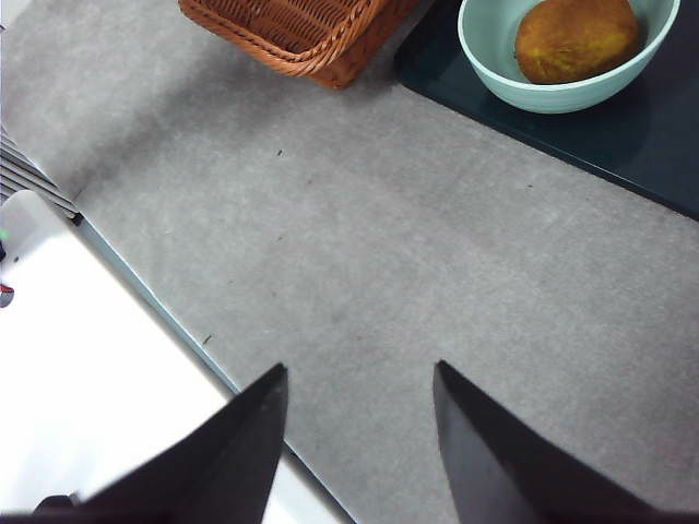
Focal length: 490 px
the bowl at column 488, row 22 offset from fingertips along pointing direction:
260 millimeters
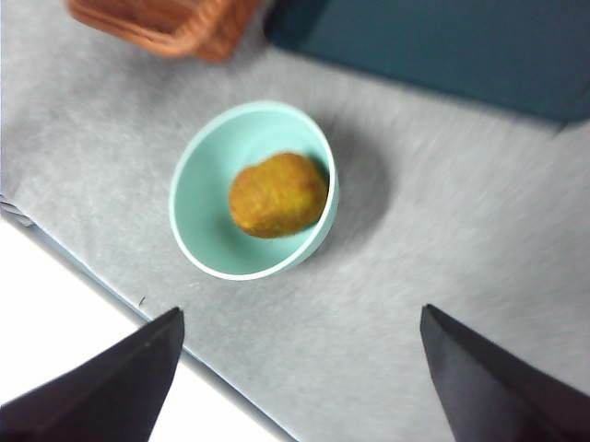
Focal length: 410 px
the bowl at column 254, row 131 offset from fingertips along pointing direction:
205 millimeters
